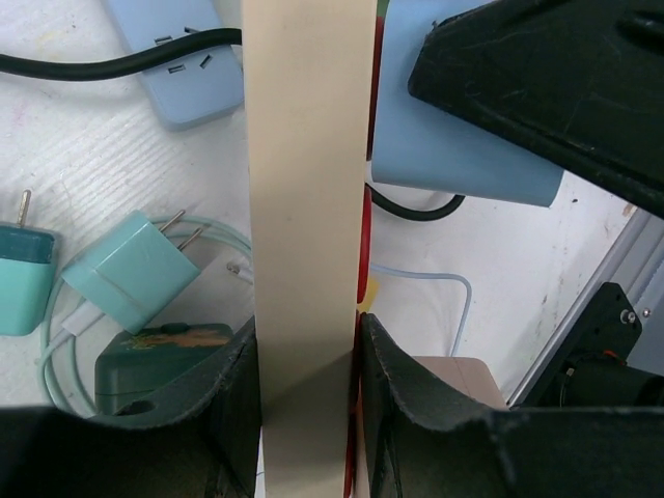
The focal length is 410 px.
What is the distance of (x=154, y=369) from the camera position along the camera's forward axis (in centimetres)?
15.9

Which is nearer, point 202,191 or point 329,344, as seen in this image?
point 329,344

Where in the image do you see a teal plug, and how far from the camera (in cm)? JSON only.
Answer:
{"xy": [129, 272], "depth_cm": 17.8}

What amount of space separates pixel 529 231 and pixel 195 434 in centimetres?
32.5

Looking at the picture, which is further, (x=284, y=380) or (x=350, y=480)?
(x=350, y=480)

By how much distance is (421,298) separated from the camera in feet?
0.934

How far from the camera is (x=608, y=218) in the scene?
37.5cm

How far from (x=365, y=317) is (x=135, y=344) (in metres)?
0.101

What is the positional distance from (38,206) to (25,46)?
7.2 centimetres

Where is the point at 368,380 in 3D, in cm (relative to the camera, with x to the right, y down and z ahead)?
(0.8, 3.5, 11.1)

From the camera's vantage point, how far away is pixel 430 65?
7.8cm

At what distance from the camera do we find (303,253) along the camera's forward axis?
0.105 m

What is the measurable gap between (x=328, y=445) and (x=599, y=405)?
27.2cm

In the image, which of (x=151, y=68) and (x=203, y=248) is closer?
(x=151, y=68)

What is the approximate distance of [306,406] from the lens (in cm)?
12.3

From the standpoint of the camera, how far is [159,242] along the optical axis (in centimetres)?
18.2

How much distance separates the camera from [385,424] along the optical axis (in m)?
0.083

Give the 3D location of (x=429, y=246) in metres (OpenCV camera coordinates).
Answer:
(0.063, -0.004, 0.285)
